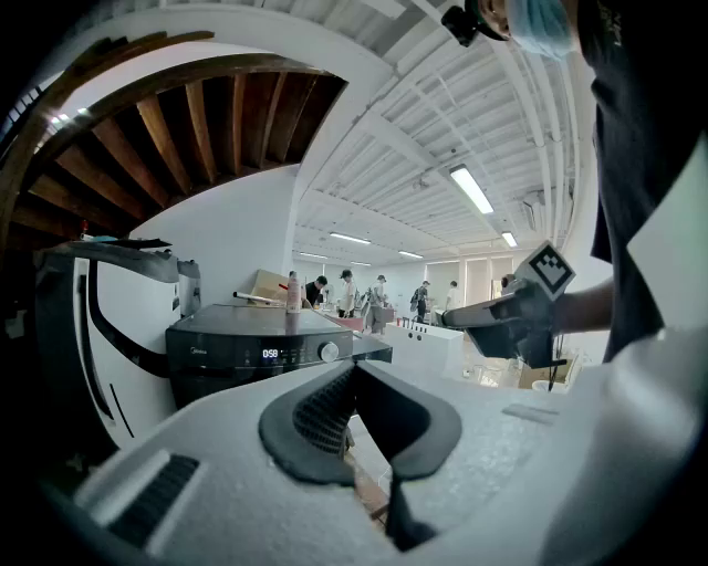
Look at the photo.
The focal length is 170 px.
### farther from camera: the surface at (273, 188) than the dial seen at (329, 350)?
Yep.

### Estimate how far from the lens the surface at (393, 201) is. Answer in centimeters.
About 291.6 centimeters.

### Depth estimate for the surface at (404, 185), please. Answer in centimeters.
About 235.3 centimeters.

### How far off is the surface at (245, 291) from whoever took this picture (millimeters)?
About 1608 millimeters.

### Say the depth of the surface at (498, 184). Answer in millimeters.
About 1768 millimeters.

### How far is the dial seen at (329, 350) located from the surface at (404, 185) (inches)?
About 104.9 inches.

